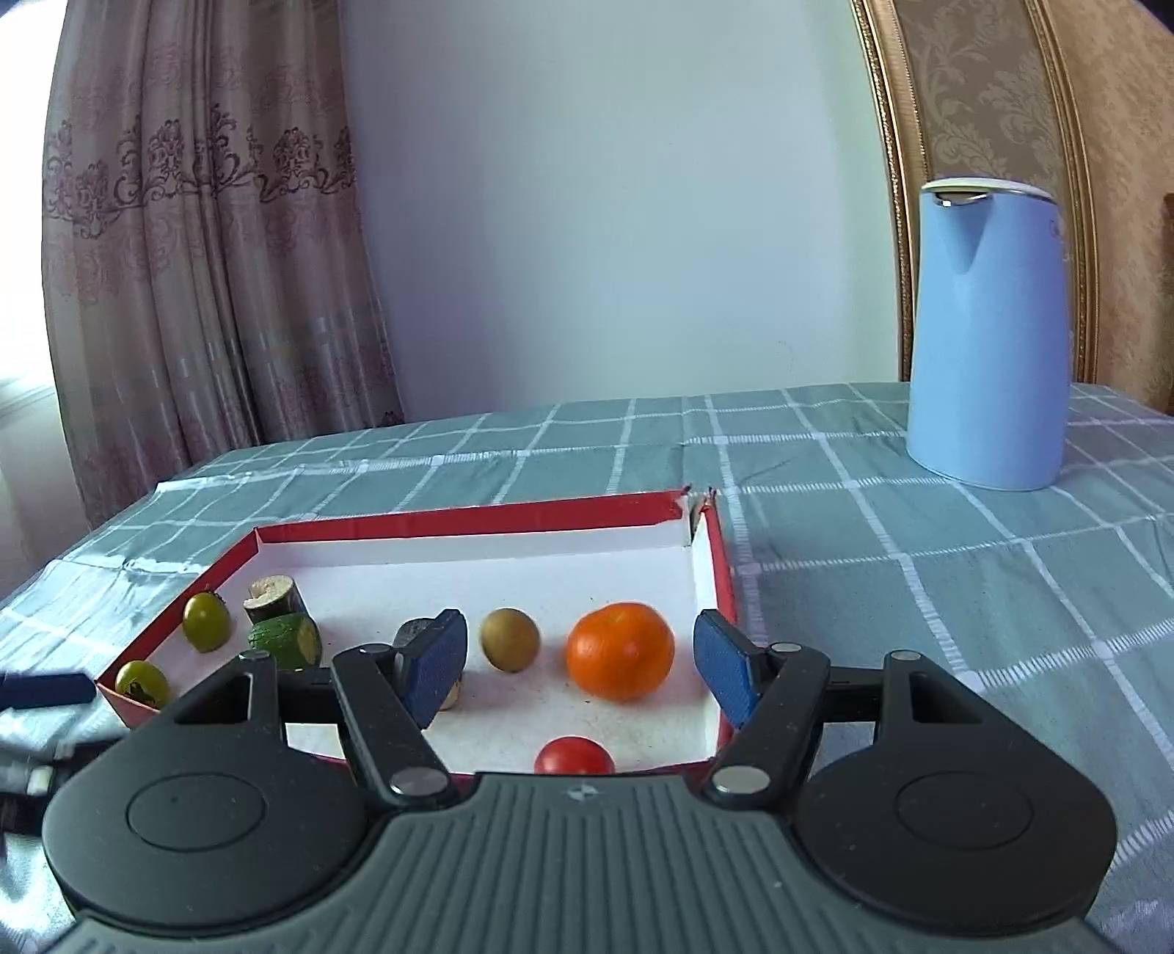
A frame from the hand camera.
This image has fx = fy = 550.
To get the blue kettle more centred, should the arm rotate the camera a bit left?

no

Which direction, right or left, must x grow across the image so that the blue kettle gets a smaller x than the small round brown-yellow fruit at (511,641)?

left

Compared with the orange at (621,647), does the blue kettle need the focus ring turned more toward minimum focus?

no

If the blue kettle is ranked as less distant from the camera than the orange at (621,647), is that ranking correct or wrong?

wrong

Reading the image line by line, starting at the top like a page of text, which of the orange at (621,647) or the blue kettle comes later?

the orange

